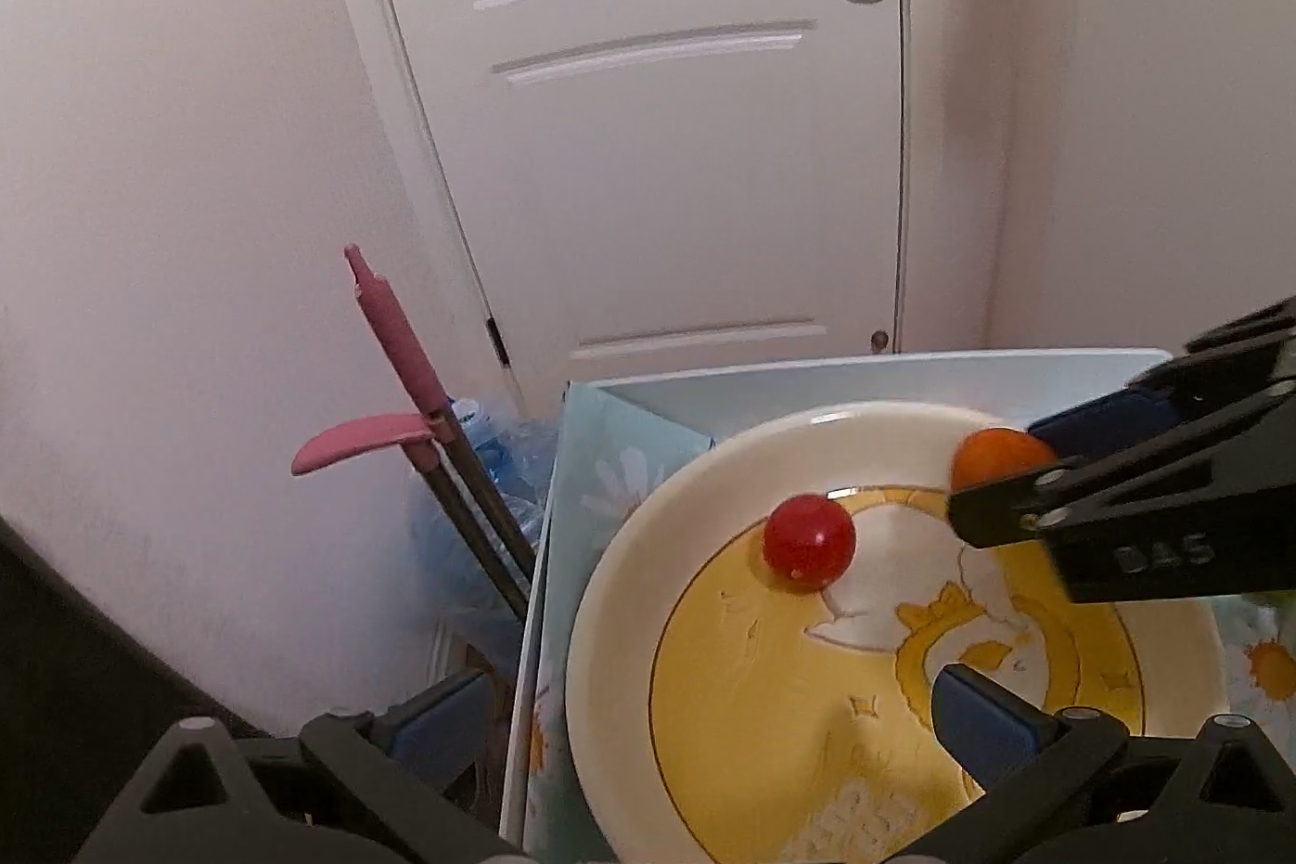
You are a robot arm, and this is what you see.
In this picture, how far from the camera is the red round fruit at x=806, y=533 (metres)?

0.22 metres.

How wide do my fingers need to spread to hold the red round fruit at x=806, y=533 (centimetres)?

3 centimetres.

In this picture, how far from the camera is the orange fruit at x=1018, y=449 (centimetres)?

20 centimetres.

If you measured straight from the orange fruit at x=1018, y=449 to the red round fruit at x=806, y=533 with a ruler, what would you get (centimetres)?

7 centimetres.

